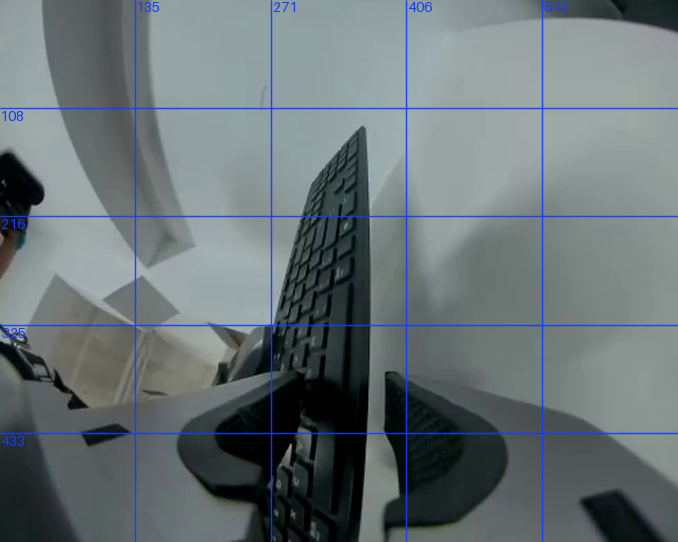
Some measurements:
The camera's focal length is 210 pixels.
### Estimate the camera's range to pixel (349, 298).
11.0 cm.

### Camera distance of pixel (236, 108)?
33.7 cm.

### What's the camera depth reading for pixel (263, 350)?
15.1 cm.

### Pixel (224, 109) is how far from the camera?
33.8 cm.

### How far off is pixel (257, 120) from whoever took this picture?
36.1 cm.

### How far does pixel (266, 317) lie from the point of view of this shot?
80.4 cm.

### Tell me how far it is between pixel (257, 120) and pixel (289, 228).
32.0 cm.

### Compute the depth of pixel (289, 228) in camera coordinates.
61.9 cm.

